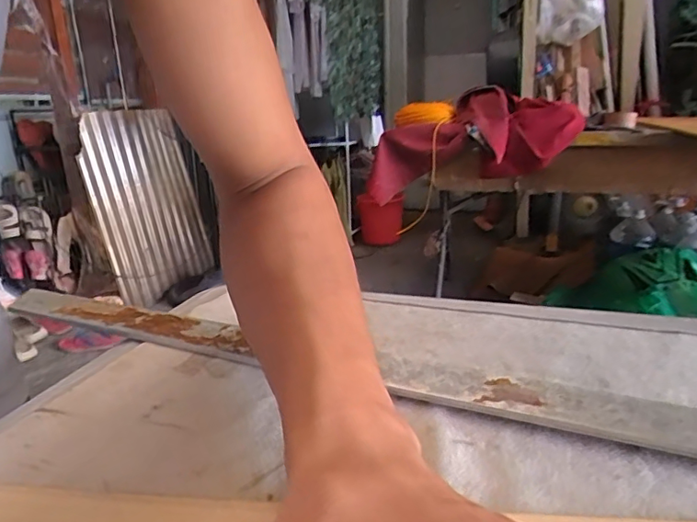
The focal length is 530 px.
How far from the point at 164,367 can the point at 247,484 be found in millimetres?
122

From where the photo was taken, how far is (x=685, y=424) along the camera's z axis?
244 millimetres

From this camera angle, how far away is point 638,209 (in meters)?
2.44

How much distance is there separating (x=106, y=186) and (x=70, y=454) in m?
2.37

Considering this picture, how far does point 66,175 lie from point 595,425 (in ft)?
8.87

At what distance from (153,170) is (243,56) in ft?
8.77

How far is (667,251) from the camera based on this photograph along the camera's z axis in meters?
2.00

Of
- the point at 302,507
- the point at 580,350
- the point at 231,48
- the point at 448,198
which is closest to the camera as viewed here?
the point at 302,507

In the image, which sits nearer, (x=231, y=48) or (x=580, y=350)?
(x=231, y=48)

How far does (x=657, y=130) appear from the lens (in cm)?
141.6

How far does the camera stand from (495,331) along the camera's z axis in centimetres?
36.2

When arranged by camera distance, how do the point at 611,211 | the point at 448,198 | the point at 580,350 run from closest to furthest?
the point at 580,350 → the point at 448,198 → the point at 611,211

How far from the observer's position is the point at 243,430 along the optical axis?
0.27 m

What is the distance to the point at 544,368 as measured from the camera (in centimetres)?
31.0

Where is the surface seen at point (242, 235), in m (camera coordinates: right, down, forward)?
(-0.060, -0.014, 0.298)

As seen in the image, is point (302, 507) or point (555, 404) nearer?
point (302, 507)

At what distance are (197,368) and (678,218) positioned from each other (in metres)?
2.60

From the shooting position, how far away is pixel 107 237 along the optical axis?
2.35 meters

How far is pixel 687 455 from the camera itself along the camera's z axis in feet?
0.76

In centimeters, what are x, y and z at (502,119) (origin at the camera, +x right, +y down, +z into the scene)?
(50.8, -46.6, 175.1)

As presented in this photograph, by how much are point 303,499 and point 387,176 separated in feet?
6.04

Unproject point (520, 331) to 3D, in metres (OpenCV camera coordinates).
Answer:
(0.118, 0.048, 0.363)

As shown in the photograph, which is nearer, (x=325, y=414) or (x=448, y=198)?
(x=325, y=414)
